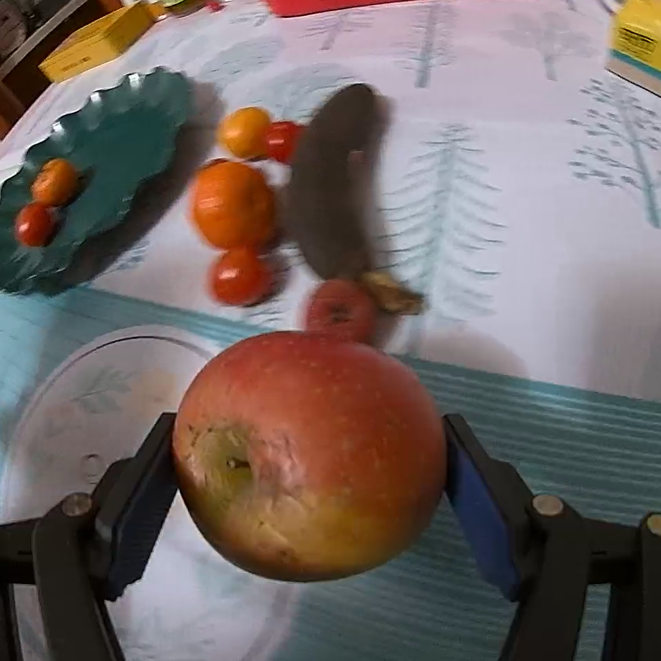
When packing a bag, which of the apple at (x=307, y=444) or the red tomato at (x=241, y=278) is the bulkier item to fit in?
A: the red tomato
B: the apple
B: the apple
Sorting items by how far they are from the camera, closest first, does the apple come after the red tomato at (x=241, y=278)?
A: yes
B: no
B: no
Which of the apple or the red tomato at (x=241, y=278) would be the wrong answer to 'which is smaller in real life?'
A: the apple
B: the red tomato
A: the apple
